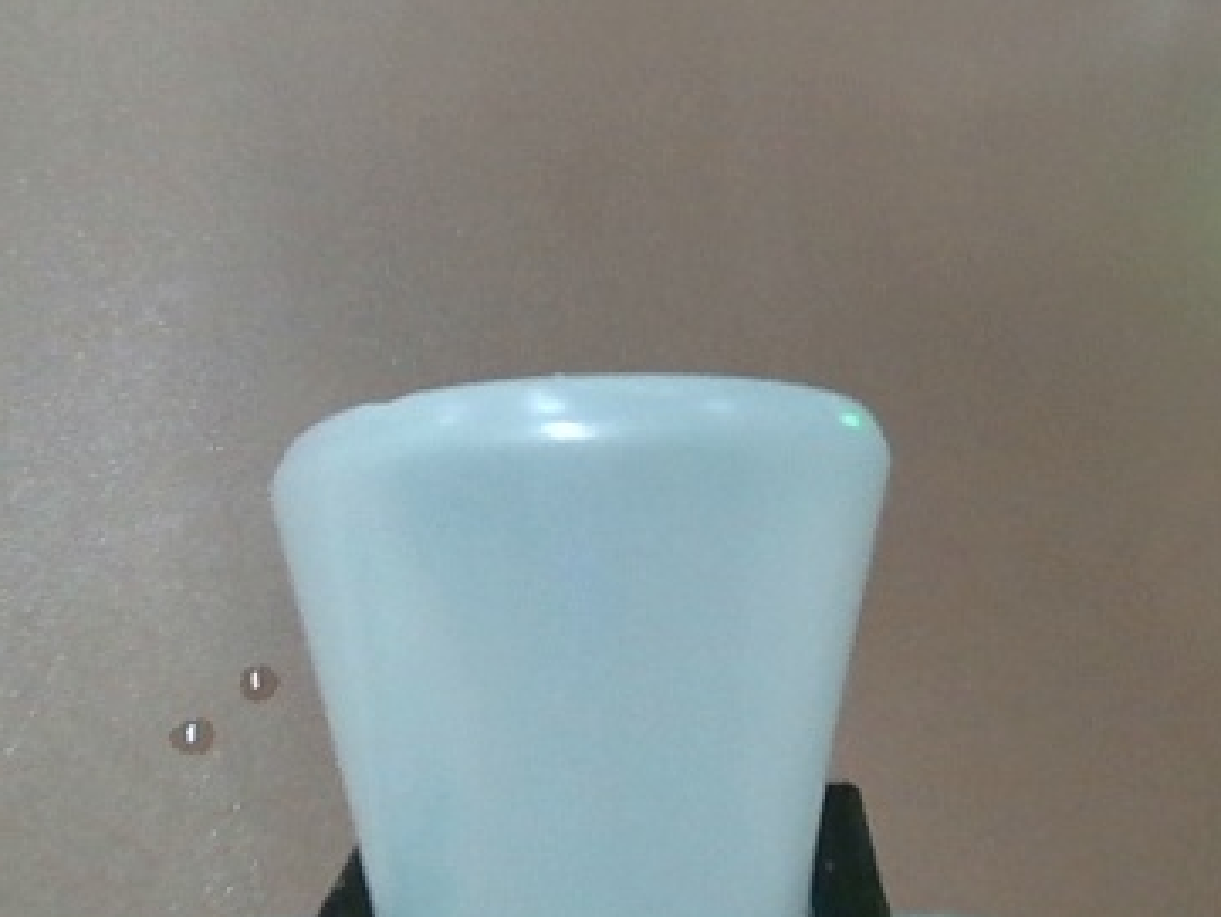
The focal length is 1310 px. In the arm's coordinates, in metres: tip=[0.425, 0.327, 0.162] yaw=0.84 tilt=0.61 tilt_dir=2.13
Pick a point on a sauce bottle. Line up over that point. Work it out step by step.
Sauce bottle: pixel (583, 735)
Where the gripper would land: (621, 847)
Gap right in the image ≈ -0.010 m
Gap up in the image ≈ 0.004 m
Image right, in the arm's axes = (cos(yaw), sin(yaw)) = (cos(0.84), sin(0.84)) = (0.667, 0.745)
Image up, in the arm's axes = (-sin(yaw), cos(yaw)) = (-0.745, 0.667)
Move = gap right · image right + gap up · image up = -0.010 · (0.667, 0.745) + 0.004 · (-0.745, 0.667) = (-0.010, -0.005) m
Target = tip + move = (0.425, 0.327) + (-0.010, -0.005) = (0.415, 0.322) m
Length of the move = √((-0.010)² + (-0.005)²) = 0.011 m
Lined up before moving (within 0.02 m)? 0.011 < 0.02, so yes
